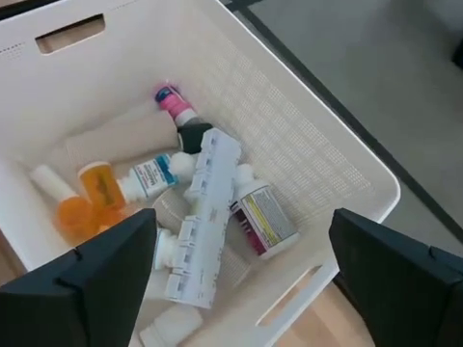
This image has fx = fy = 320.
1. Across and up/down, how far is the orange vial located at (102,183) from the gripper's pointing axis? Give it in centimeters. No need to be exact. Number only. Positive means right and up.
[-18, -11]
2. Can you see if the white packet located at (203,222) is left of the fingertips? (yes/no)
Yes
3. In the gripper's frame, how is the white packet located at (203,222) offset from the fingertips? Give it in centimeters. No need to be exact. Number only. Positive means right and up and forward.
[-3, -14, 26]
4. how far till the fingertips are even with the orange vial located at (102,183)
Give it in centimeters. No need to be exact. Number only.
31
